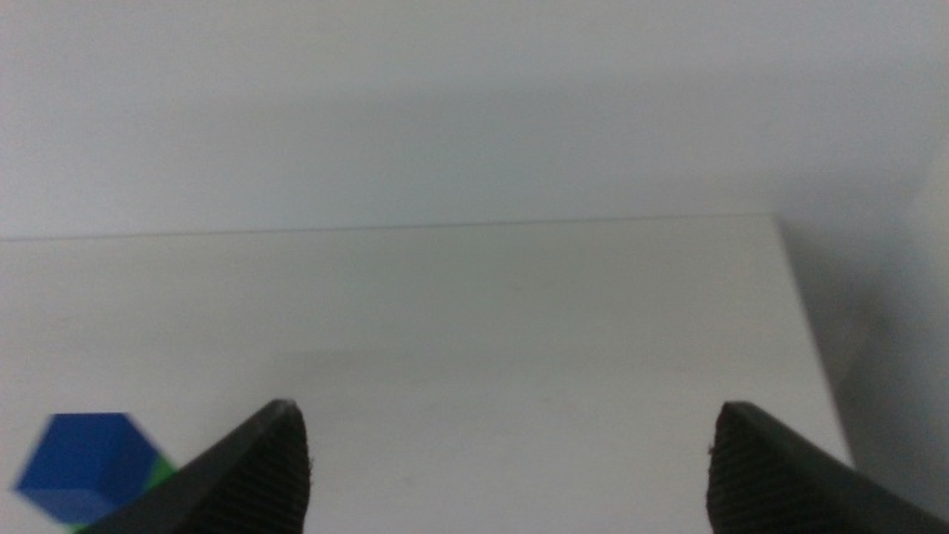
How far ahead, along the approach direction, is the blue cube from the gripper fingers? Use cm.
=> 24.2 cm.
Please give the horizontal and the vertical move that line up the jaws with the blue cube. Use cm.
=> About 23.8 cm left and 17.9 cm down.
